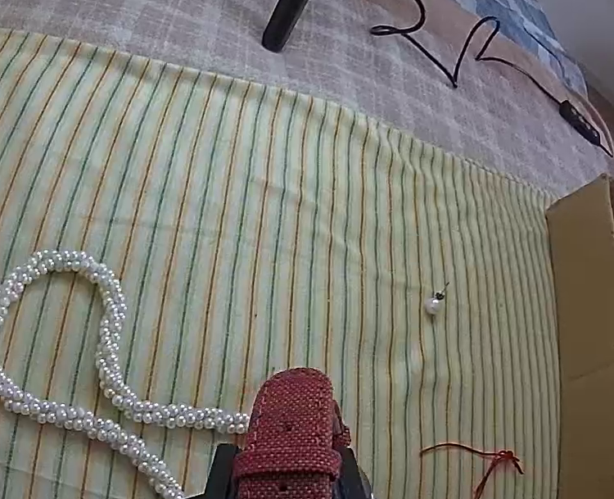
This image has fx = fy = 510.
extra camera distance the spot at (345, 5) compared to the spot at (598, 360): 10 cm
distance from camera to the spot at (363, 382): 22 cm
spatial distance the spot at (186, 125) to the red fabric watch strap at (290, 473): 19 cm
